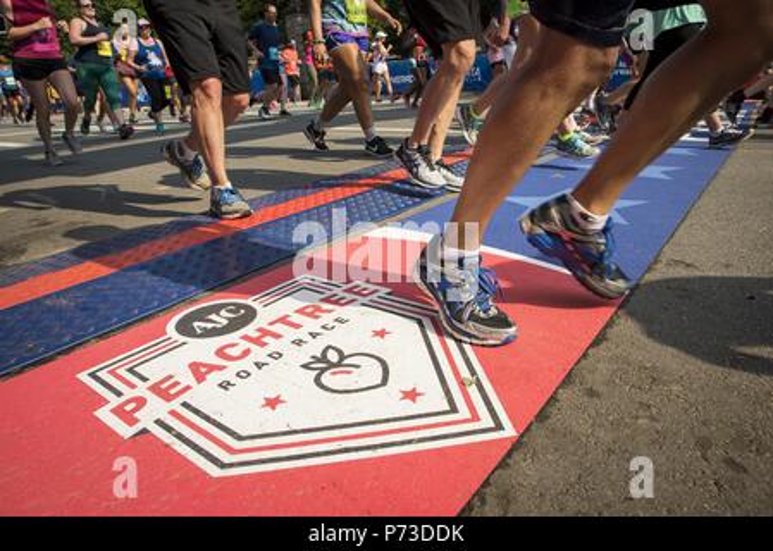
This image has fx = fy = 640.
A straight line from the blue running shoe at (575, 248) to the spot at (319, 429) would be 0.609 m long.
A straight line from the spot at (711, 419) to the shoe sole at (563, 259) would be 0.422 m long.
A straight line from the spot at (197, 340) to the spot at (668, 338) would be 0.828 m long.
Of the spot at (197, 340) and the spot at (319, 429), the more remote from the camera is the spot at (197, 340).
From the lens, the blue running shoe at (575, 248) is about 1.217 m away.
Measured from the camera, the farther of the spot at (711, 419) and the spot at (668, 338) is the spot at (668, 338).
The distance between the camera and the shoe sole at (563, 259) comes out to 1.241 m.
